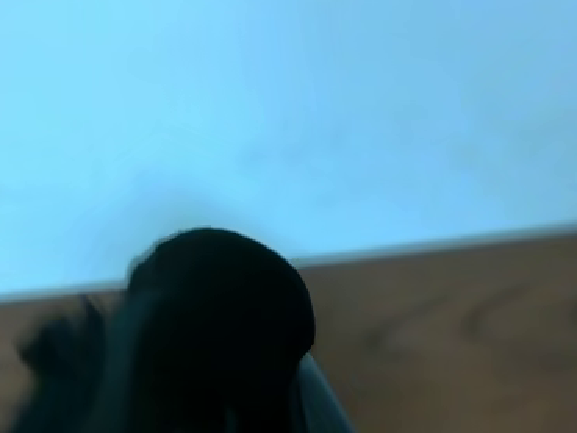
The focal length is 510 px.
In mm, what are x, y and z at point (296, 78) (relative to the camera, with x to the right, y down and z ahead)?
(6, -107, 392)

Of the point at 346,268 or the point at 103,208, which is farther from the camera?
the point at 346,268

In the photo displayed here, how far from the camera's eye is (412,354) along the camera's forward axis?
0.47 meters

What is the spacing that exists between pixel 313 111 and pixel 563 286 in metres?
0.32

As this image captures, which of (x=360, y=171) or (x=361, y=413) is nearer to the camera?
(x=361, y=413)

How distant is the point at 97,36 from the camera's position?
348 mm

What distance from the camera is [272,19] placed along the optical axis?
0.36 metres

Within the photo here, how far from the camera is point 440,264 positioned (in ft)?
1.79

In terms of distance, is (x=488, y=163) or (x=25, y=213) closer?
(x=25, y=213)

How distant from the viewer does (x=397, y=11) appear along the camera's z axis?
36.7cm

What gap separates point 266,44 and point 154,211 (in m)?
0.19

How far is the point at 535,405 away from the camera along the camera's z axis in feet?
1.43

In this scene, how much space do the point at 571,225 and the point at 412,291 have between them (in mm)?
196

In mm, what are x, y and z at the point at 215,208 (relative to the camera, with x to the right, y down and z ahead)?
(-69, -8, 472)

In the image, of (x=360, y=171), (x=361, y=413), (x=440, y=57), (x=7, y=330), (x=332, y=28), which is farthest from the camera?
(x=7, y=330)

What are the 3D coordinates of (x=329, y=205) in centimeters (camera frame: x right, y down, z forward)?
(3.8, -1.1, 48.9)

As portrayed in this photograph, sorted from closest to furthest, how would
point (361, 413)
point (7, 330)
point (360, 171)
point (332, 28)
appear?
point (332, 28) → point (361, 413) → point (360, 171) → point (7, 330)

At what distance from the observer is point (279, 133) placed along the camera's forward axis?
424 mm

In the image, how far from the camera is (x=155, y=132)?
0.41 metres

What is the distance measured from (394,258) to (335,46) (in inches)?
10.16

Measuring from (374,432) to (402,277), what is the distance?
0.17 meters

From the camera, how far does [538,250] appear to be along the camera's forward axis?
55.7 centimetres

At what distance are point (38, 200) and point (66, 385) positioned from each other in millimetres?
166
